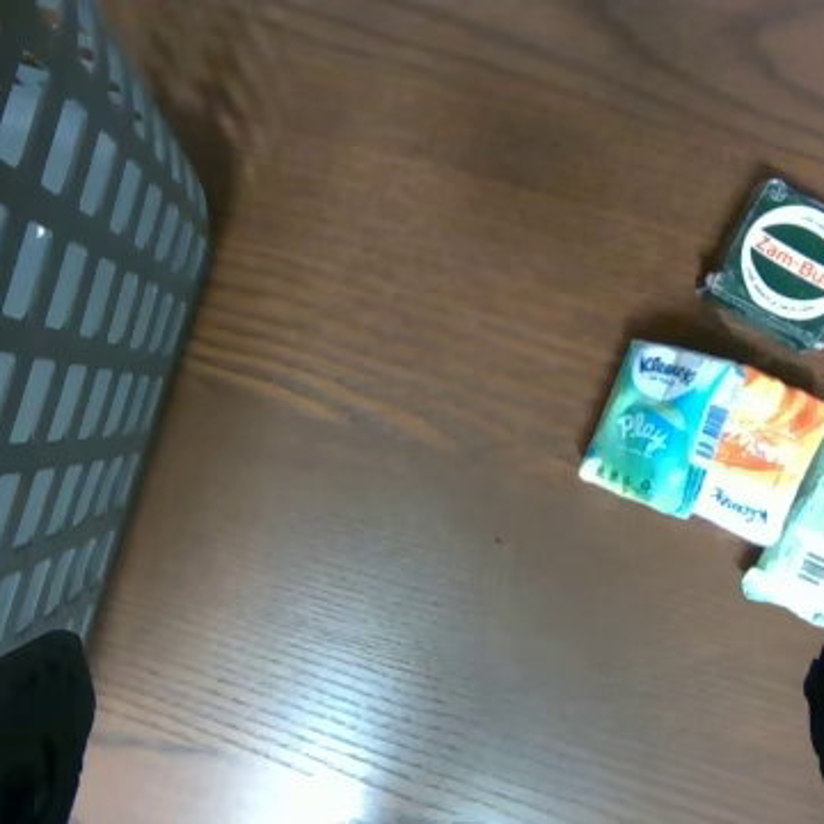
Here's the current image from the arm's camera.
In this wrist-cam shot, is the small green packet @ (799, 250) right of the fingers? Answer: yes
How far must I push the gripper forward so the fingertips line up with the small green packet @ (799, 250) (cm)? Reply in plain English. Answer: 28.6 centimetres.
